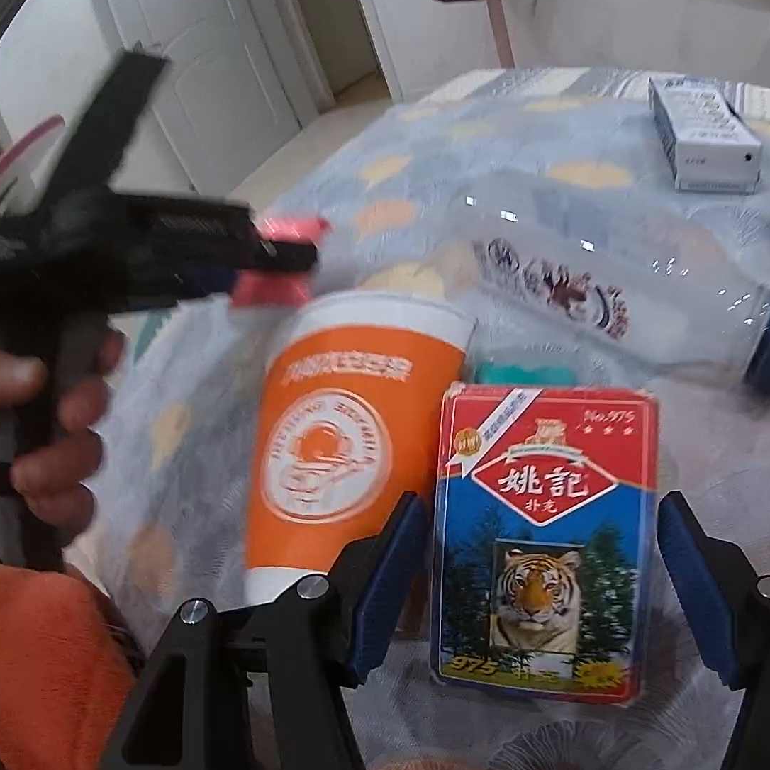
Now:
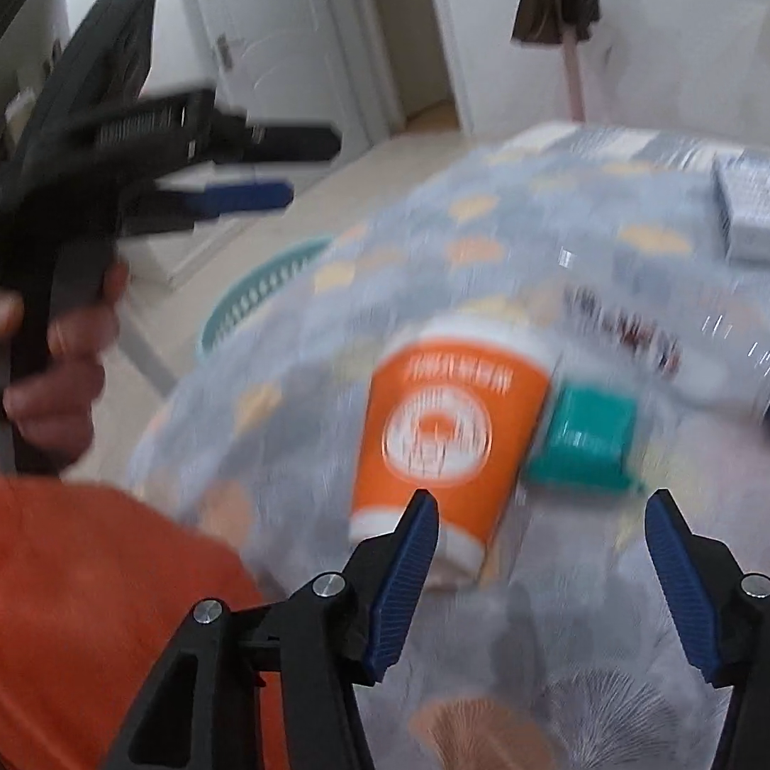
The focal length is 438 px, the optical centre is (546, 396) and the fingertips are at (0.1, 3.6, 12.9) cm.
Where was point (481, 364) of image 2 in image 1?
[369, 354]
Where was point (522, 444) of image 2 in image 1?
[431, 450]
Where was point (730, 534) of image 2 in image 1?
[723, 529]
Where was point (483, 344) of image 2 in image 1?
[372, 329]
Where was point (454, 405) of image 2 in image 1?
[339, 414]
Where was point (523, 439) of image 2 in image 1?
[431, 442]
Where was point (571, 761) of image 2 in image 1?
out of view
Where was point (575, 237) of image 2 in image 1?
[487, 179]
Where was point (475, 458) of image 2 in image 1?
[370, 478]
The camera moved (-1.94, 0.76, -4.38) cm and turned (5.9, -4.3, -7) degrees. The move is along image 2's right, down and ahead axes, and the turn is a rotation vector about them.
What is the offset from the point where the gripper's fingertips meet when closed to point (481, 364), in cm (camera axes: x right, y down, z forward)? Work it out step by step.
Match in image 1: (369, 354)
Lens distortion: too large to triangulate
Estimated depth ~ 18.9 cm
Right of the camera = (x - centre x) * depth / focal length = (481 - 546) * 18.9 / 438 = -2.8 cm
Down from the camera = (y - centre y) * depth / focal length = (364 - 396) * 18.9 / 438 = -1.4 cm
Offset = (right, down, depth) - fingertips = (-2.8, -1.4, 18.9) - (0.1, 3.6, 12.9) = (-2.9, -5.0, 6.0) cm
Between the fingers? no
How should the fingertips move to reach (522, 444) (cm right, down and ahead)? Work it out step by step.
Match in image 1: (431, 450)
Lens distortion: small
Corrected for the turn = (431, 450) rotated by (-5.9, 4.3, 7) degrees = (455, 483)
Shift in x = 455 - 522 = -67 px
Pixels from centre = 455 - 546 = -91 px
Depth = (focal length * move right - pixels from centre * move ahead) / shift = (438 * (-1.94) - (-91) * (-4.38)) / (-67) = (-849.72 - 398.58) / (-67) = -1248.3 / (-67) = 18.6 cm
Right of the camera = (x - centre x) * depth / focal length = (522 - 546) * 18.6 / 438 = -1.0 cm
Down from the camera = (y - centre y) * depth / focal length = (444 - 396) * 18.6 / 438 = 2.0 cm
Offset = (right, down, depth) - fingertips = (-1.0, 2.0, 18.6) - (0.1, 3.6, 12.9) = (-1.1, -1.6, 5.7) cm
Between the fingers? no
